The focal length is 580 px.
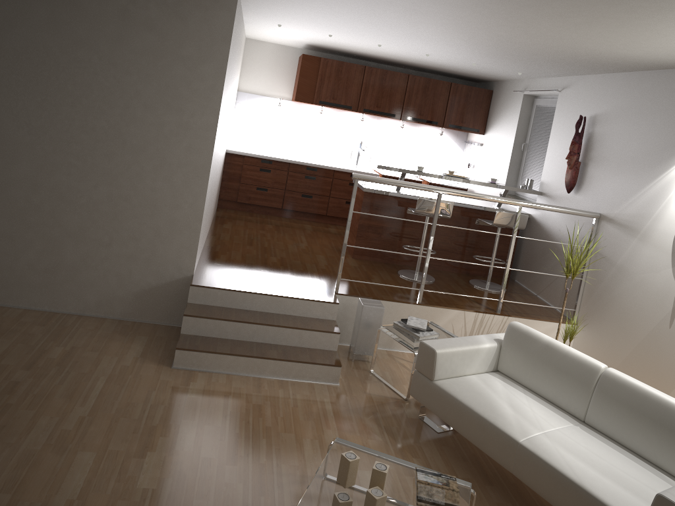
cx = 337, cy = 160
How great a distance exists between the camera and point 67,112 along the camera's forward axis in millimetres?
4517

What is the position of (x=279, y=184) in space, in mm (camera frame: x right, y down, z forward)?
(-788, 326, 7798)

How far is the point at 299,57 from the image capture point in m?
8.19

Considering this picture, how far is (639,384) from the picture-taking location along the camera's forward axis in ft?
11.0

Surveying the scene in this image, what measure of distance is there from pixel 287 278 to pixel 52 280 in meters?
1.91

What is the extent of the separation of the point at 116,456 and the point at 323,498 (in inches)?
46.2

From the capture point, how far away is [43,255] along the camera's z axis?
4.60 meters

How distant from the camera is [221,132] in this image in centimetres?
547

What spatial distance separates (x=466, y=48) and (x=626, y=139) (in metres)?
1.64

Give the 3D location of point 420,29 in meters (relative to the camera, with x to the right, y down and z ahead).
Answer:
(0.71, -1.12, 4.90)

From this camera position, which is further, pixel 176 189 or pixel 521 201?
pixel 521 201

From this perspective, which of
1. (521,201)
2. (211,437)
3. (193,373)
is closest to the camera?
(211,437)

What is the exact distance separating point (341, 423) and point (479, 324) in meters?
1.93

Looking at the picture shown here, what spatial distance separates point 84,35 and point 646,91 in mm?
4634

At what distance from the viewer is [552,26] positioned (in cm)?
386

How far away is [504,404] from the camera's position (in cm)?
354

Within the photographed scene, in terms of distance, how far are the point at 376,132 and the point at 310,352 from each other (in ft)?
15.2

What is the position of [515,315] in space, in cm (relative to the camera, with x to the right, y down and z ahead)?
(162, 141, 525)

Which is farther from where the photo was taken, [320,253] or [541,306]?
[320,253]

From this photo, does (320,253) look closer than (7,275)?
No

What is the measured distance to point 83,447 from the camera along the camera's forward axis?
306cm

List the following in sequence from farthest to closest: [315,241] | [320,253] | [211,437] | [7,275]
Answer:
[315,241], [320,253], [7,275], [211,437]

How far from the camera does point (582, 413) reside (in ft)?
11.5
